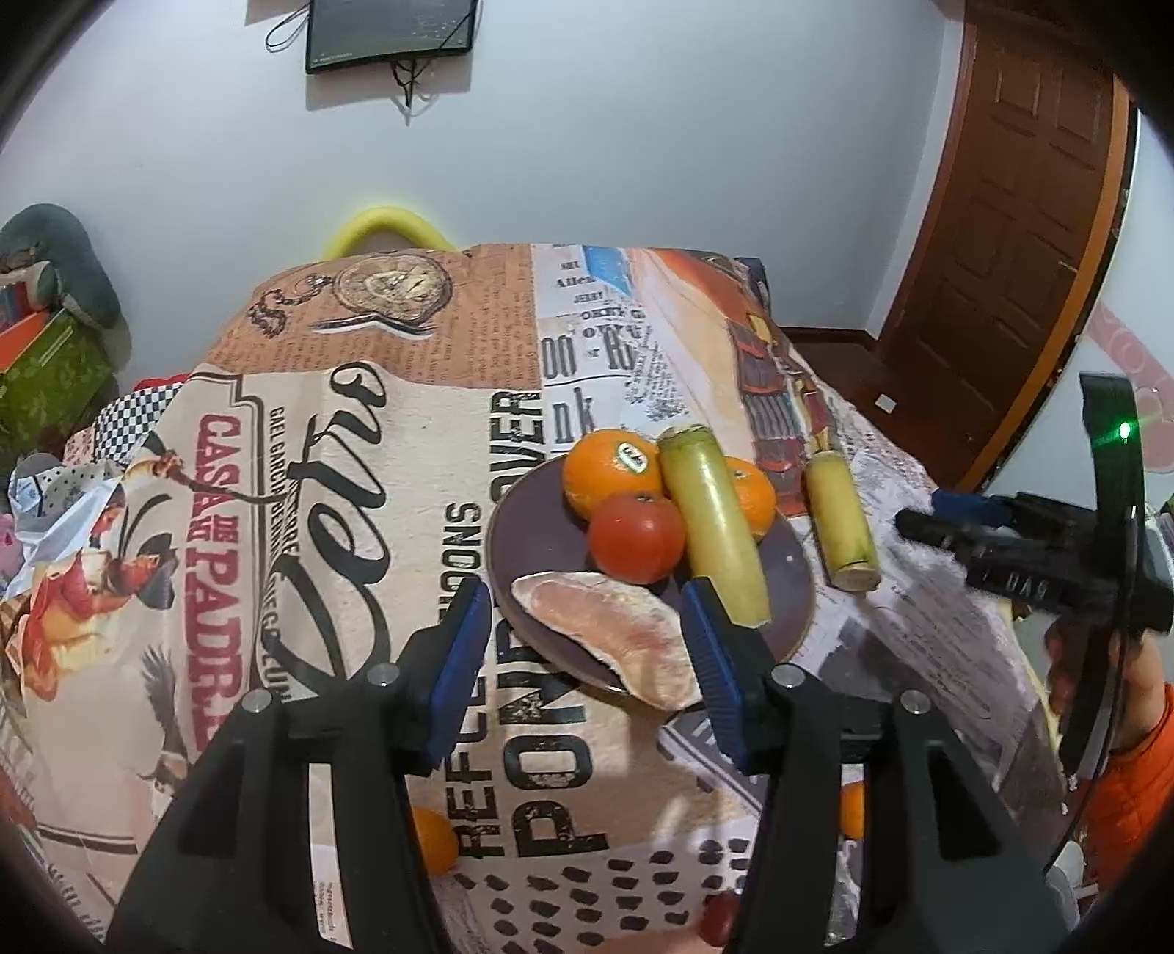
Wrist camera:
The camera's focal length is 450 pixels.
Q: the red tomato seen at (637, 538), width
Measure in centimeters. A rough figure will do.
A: 5 cm
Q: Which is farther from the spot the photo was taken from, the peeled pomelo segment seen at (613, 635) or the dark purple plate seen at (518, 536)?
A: The dark purple plate
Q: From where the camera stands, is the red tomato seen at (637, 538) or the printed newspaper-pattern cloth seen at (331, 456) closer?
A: The red tomato
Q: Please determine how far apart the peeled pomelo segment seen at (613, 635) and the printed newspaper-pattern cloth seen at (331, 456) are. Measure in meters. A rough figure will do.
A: 0.21 m
